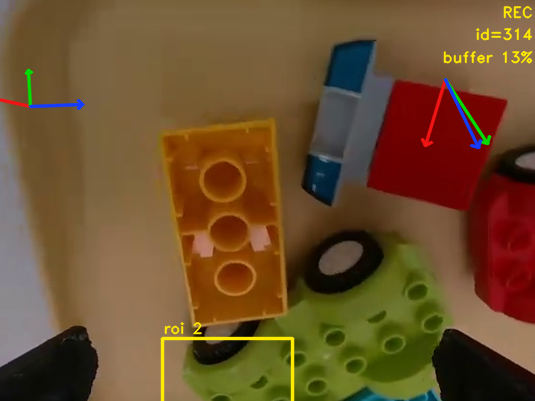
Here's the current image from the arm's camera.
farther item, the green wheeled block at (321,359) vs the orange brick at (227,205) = the green wheeled block
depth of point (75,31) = 11.0 cm
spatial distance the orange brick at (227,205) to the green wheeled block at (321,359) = 7.0 cm
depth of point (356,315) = 13.0 cm
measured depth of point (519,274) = 13.6 cm
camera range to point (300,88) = 12.5 cm
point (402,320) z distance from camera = 13.6 cm
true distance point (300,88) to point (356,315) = 8.0 cm
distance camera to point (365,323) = 13.5 cm
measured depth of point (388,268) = 12.9 cm
